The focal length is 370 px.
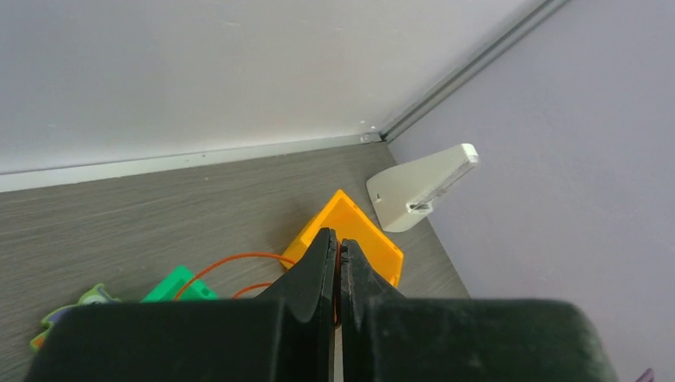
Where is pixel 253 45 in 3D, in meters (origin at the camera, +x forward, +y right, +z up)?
(0.386, -0.086, 0.150)

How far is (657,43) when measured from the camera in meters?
0.542

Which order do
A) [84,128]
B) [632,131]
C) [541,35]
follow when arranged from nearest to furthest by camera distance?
[84,128], [632,131], [541,35]

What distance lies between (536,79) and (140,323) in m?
0.755

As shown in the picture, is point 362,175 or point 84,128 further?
point 362,175

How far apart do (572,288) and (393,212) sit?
14.42 inches

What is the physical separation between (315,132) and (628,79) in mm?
511

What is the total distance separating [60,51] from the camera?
28.8cm

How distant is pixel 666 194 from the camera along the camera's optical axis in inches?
22.14

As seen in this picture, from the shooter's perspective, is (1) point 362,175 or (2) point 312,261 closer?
(2) point 312,261

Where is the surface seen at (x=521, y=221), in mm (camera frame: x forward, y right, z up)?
(713, 359, -60)

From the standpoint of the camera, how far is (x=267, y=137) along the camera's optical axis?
1.942ft

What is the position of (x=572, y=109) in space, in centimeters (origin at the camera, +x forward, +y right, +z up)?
(62.6, 40.4, 14.0)

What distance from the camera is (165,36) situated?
0.322 metres

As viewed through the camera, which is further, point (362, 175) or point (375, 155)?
point (375, 155)

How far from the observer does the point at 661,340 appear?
597mm

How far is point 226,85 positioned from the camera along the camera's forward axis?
0.424 m

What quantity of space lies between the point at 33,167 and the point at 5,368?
0.192 meters

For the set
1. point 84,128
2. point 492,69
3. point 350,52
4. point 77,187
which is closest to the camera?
point 84,128

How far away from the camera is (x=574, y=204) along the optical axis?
0.647 m

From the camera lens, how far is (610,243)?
24.44 inches

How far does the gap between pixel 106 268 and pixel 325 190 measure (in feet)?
1.127

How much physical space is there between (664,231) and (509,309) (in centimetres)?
73.9
